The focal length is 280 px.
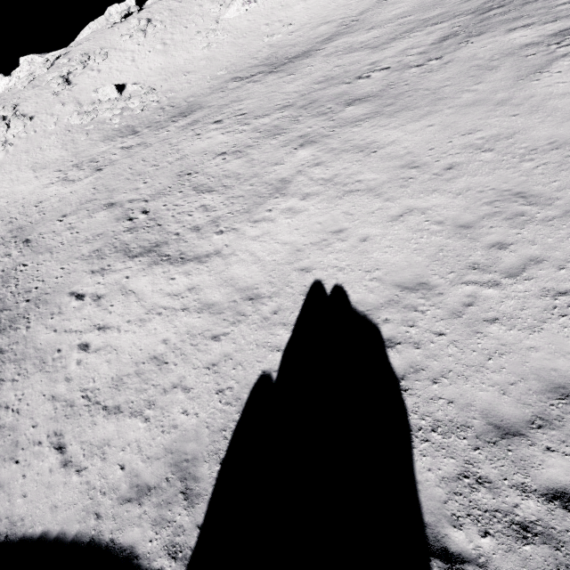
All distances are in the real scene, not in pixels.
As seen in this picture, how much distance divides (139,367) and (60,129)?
3545 centimetres

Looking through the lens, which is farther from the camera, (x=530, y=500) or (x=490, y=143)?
(x=490, y=143)

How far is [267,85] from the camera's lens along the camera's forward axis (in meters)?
23.6

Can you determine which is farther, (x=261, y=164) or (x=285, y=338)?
(x=261, y=164)

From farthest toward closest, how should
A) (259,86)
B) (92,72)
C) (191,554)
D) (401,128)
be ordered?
1. (92,72)
2. (259,86)
3. (401,128)
4. (191,554)

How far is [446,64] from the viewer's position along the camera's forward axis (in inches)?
577

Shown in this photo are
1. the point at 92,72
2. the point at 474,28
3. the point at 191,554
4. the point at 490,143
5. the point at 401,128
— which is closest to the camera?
the point at 191,554

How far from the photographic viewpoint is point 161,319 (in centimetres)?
1180

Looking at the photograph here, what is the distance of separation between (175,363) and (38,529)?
550 cm

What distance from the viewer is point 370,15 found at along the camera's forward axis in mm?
26500

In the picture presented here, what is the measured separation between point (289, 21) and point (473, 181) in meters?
36.0

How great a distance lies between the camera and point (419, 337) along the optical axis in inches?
298

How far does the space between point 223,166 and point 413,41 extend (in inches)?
576

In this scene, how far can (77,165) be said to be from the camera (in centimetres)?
2744

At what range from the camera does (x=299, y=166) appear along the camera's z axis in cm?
1459

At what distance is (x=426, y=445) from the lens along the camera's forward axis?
20.0 ft

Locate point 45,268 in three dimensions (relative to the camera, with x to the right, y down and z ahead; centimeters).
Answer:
(-1400, -96, 1669)

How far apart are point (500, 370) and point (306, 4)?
44009 millimetres

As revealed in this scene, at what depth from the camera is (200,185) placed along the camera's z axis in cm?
1705

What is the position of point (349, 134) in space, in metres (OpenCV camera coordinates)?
(3.30, -7.68, 14.58)

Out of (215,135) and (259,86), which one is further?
(259,86)

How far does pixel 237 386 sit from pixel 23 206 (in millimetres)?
28992

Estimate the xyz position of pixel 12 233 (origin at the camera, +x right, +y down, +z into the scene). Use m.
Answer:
(-20.89, -3.92, 21.81)
